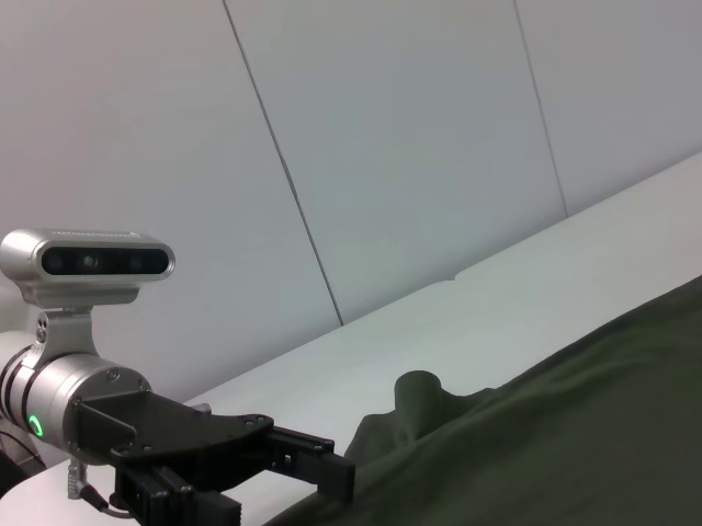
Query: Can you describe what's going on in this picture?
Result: A silver and black robot arm with a two-fingered gripper reaches in from the left over a white surface. A dark green piece of fabric lies across the lower right, and pale panels with thin dark seams fill the background. The whole view is tilted.
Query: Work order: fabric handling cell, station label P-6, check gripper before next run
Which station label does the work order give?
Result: P-6
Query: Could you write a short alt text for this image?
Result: A robot gripper beside dark green fabric on a white table.
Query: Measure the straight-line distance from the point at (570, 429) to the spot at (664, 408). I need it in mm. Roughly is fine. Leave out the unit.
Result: 65
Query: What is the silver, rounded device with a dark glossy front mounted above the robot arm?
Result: A camera
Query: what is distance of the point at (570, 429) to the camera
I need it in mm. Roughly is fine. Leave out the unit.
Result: 477
